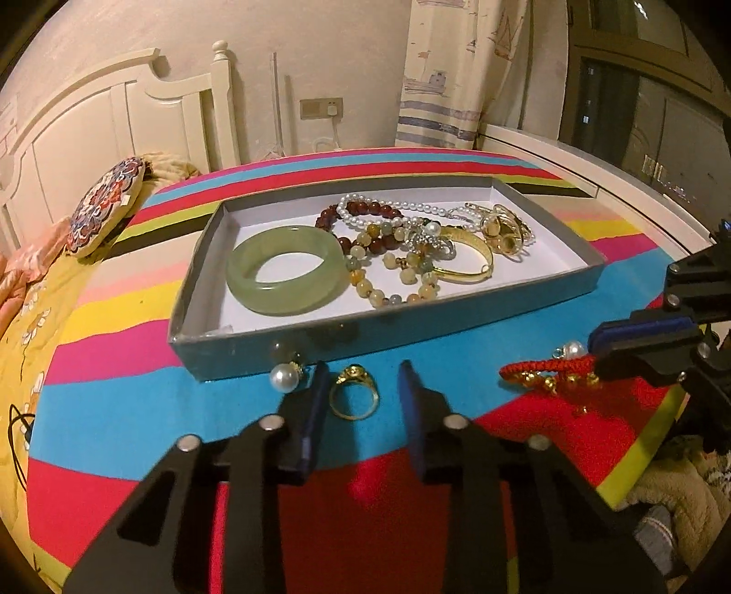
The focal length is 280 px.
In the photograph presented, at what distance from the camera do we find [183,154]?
818 mm

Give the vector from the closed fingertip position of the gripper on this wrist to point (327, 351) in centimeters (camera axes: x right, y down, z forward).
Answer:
(-1.7, -1.1, 0.1)

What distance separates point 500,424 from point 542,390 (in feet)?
0.110

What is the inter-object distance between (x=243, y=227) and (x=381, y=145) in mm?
1061

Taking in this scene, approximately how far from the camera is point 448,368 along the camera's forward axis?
0.441 ft

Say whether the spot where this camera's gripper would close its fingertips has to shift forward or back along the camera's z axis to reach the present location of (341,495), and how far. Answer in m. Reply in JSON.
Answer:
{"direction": "back", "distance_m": 0.041}

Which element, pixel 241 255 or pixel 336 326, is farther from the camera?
pixel 241 255

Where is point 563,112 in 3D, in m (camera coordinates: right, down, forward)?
(0.712, -0.679, 0.651)

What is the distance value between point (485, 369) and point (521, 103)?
0.918 m

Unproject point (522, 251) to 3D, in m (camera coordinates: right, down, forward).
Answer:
(0.135, -0.043, 0.212)

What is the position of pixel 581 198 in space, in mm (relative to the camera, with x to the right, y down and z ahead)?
(390, -184, 372)

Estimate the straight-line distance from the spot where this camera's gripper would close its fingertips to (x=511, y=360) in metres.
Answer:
0.080

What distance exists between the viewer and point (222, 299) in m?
0.166

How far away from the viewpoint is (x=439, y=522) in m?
0.080

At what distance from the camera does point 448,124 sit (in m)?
0.759

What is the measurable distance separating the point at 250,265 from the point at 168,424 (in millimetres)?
116

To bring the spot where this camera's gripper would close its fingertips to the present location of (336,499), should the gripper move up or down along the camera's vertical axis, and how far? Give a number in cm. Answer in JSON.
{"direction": "down", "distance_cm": 4.1}

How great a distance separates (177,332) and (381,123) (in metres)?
1.205

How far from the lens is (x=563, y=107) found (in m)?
0.637

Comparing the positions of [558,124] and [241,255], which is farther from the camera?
[558,124]

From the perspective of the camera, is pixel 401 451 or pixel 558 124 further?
pixel 558 124

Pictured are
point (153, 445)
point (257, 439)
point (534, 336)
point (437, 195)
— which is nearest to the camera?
point (257, 439)

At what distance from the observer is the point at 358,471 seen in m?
0.098

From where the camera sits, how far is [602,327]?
0.259 feet

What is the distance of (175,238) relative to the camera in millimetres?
240

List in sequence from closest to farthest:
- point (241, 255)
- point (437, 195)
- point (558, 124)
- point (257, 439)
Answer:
point (257, 439) → point (241, 255) → point (437, 195) → point (558, 124)

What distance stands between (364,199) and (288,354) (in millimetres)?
178
